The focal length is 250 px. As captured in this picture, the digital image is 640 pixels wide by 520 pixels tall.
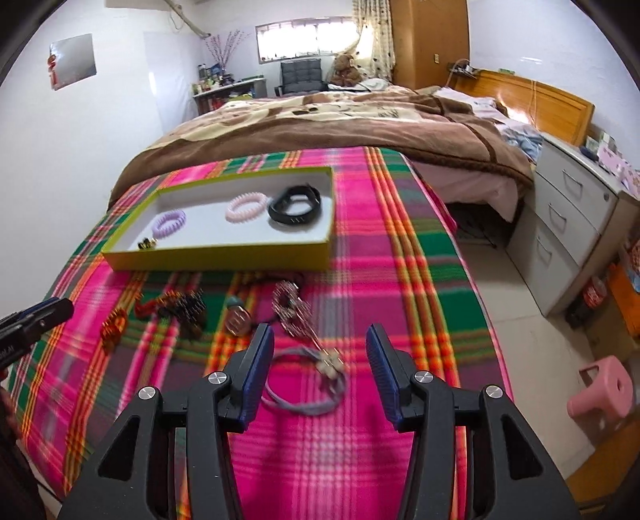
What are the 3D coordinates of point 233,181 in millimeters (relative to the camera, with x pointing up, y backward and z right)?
(118, -307, -115)

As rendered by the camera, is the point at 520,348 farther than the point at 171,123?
No

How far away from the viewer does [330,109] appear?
3.117ft

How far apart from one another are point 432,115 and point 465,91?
3.496 ft

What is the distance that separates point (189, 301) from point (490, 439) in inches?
7.80

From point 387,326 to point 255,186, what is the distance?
244 mm

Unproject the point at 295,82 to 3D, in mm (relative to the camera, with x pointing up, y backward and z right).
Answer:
(2051, -2132, -245)

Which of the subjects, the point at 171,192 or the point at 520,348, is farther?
the point at 520,348

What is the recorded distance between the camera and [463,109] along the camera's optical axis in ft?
3.10

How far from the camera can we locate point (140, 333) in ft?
0.57

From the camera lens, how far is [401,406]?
6.8 centimetres

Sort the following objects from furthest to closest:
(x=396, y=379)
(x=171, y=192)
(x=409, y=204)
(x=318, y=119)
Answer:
(x=318, y=119), (x=171, y=192), (x=409, y=204), (x=396, y=379)

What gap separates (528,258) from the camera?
0.74 m

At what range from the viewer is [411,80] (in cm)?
160.7

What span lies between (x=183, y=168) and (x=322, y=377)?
2.702 ft

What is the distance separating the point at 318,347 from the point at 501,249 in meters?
1.13

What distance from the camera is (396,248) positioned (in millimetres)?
221

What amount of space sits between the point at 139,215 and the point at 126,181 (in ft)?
2.27

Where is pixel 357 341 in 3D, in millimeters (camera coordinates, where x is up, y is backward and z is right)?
(-50, -162, 27)

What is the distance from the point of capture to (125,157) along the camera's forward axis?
49.63 inches

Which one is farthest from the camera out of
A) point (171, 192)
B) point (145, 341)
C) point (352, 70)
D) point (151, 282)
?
point (352, 70)

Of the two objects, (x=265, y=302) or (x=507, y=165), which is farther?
(x=507, y=165)

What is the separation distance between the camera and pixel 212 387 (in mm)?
70
